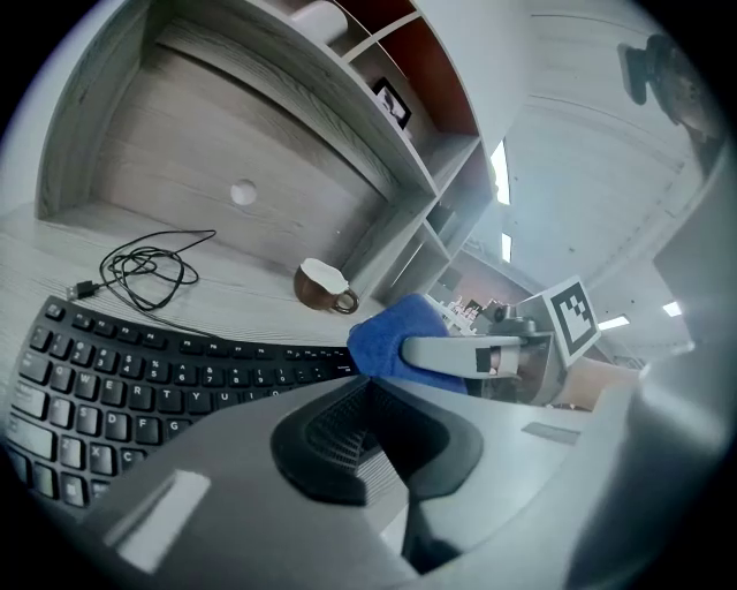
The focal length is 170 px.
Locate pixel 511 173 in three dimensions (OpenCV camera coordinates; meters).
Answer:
(2.160, -1.804, 1.898)

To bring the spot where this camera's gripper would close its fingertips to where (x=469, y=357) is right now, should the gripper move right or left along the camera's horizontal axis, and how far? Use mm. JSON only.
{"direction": "right", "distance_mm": 72}

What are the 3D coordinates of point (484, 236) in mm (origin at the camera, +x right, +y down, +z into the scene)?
(3315, -1593, 4399)

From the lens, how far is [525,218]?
249.6 centimetres

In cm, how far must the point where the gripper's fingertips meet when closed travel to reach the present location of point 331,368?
8.9

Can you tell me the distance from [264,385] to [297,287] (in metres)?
0.210

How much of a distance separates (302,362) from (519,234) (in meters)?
4.630

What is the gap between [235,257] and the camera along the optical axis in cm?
28.2

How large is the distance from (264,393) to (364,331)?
103 millimetres

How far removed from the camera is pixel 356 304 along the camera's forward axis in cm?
34.0

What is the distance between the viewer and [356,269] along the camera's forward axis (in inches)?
18.13

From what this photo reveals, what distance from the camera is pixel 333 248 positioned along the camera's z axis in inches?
17.71

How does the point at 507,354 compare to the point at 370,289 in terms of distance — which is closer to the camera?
the point at 507,354

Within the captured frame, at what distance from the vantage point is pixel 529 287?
162.04 inches

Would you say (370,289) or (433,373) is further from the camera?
(370,289)

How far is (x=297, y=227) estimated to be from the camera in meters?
0.367

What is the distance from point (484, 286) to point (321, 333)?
20.265 feet

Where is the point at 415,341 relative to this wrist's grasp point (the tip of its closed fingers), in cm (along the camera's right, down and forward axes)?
(3.2, -0.9, 3.8)

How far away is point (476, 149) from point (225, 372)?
658 mm

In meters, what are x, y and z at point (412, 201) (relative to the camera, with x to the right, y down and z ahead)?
(0.106, -0.225, 0.396)

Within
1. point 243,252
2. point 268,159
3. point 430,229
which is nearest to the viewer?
point 268,159

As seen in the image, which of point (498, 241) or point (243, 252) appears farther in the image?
point (498, 241)

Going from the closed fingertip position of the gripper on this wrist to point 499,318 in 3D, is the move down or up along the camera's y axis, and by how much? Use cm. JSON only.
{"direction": "up", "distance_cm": 2.2}

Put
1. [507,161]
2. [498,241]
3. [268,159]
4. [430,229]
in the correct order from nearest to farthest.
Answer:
[268,159] < [430,229] < [507,161] < [498,241]

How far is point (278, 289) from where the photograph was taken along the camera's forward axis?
0.293 meters

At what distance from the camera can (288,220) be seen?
0.347 metres

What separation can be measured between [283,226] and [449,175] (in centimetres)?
40.0
